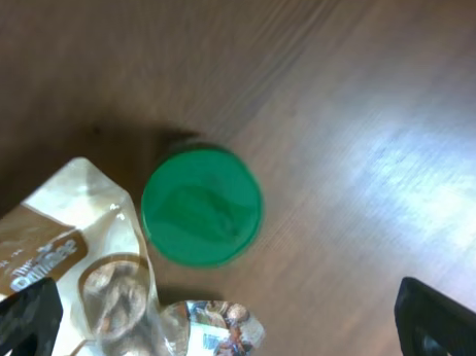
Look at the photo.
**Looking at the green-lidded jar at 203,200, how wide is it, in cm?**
6.6 centimeters.

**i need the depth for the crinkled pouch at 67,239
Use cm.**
22.7 centimeters.

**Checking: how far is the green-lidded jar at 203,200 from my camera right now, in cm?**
17.9 centimeters.

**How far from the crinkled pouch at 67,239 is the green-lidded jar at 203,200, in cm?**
11.3 centimeters.

